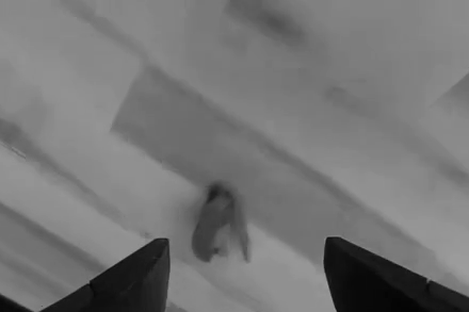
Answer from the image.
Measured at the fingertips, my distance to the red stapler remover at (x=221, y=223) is 6.6 cm.
